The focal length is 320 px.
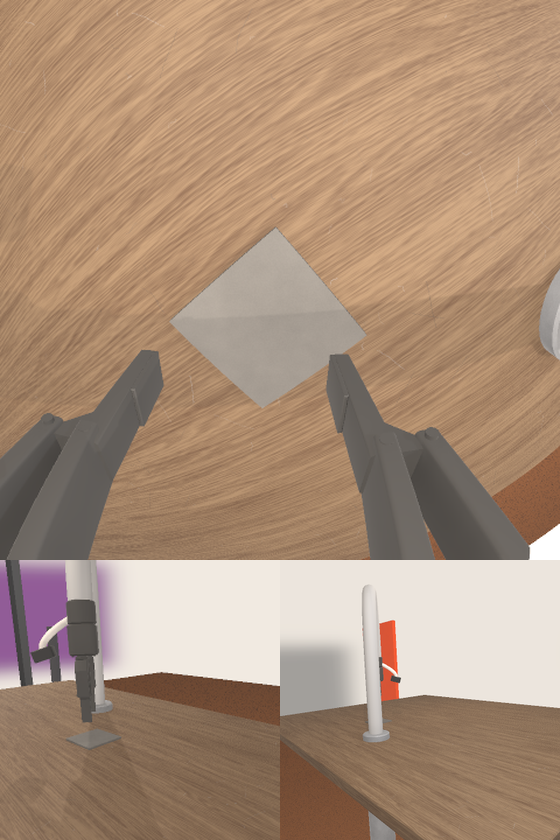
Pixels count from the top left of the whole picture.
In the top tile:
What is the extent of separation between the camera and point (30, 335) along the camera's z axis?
189 millimetres

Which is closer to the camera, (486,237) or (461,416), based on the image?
(486,237)

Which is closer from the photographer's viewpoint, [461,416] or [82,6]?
[82,6]

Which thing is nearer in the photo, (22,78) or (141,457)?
(22,78)

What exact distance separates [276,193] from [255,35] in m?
0.092

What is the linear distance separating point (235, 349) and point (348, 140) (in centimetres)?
13.6

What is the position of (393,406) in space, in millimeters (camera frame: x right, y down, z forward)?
(84, 92, 208)

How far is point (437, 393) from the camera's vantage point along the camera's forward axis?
0.207m

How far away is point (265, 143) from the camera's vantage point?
0.156 meters

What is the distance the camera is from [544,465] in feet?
4.300

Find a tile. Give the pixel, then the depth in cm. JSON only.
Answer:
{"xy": [268, 321], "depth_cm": 18.1}

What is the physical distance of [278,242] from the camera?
0.168 meters

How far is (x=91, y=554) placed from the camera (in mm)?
315

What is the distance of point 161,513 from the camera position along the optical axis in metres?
0.252

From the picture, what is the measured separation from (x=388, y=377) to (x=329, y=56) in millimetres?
202

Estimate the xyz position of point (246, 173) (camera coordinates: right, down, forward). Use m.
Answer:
(-0.017, -0.057, 0.161)

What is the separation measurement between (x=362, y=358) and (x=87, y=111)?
231mm

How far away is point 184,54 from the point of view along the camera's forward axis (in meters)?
0.139
